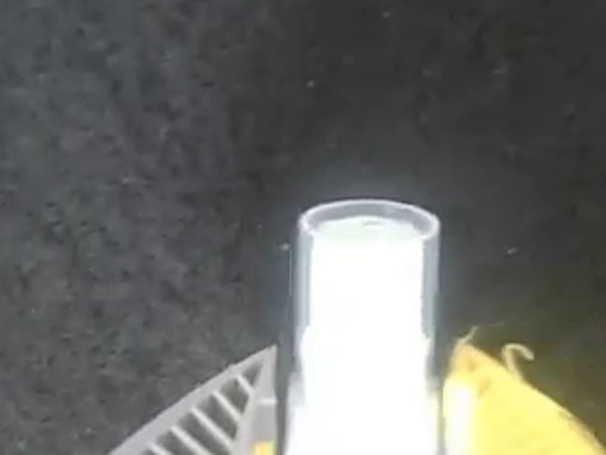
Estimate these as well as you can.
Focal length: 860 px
Input: Depth to the spot at pixel (124, 84), please.
(1) 12.0 cm
(2) 5.5 cm
(3) 26.1 cm
Output: 1
Input: Find the real distance, not the image one, between the spot at pixel (557, 99) and the spot at pixel (226, 99).
(1) 4.5 cm
(2) 2.6 cm
(3) 7.9 cm
Output: 1
Input: the depth at the spot at pixel (175, 88)?
(1) 11.9 cm
(2) 7.7 cm
Output: 1
Input: Distance, the spot at pixel (65, 175) to the spot at pixel (245, 8)?
(1) 1.8 cm
(2) 3.5 cm
Output: 2
Input: Let me know whether the spot at pixel (279, 114) is farther from the camera than 7 cm.
(1) No
(2) Yes
Output: 2
Input: What distance separates the spot at pixel (557, 99) from the camera?
(1) 2.5 cm
(2) 24.3 cm
(3) 11.4 cm
(4) 5.4 cm
Output: 3
